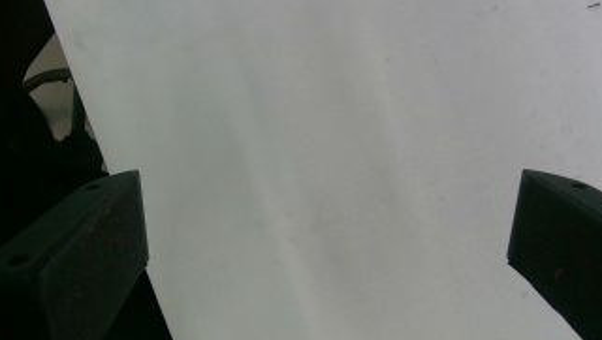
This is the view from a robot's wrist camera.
Looking through the camera, the spot at pixel (347,310) is about twenty centimetres away.
The distance between the lens and the spot at pixel (411,25) is eighteen centimetres.
Between the spot at pixel (362,44) and the spot at pixel (136,314), the one lying at greater depth is the spot at pixel (136,314).
When the spot at pixel (102,85) and the spot at pixel (559,179) are compared by camera distance, the farther is the spot at pixel (102,85).
The spot at pixel (136,314) and the spot at pixel (559,179) are thirty-two centimetres apart.
The distance between the lens and the spot at pixel (429,168) is eighteen centimetres.
Measured in 3D, the distance from the spot at pixel (102,85) to the spot at pixel (429,168) is fifteen centimetres.
